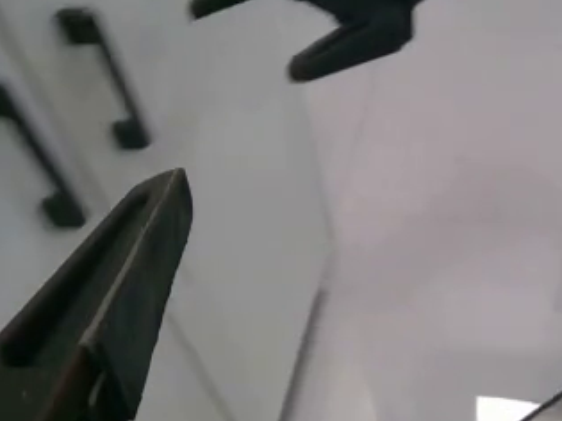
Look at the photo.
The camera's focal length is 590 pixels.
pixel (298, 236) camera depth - 84.0 centimeters.
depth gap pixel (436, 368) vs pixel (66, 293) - 79.0 centimeters.
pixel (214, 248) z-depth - 59.3 centimeters.
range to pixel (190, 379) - 56.3 centimeters.
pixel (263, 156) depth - 70.4 centimeters.
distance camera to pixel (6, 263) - 34.9 centimeters.
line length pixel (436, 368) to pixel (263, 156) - 44.8 centimeters.
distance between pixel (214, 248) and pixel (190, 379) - 12.6 centimeters.
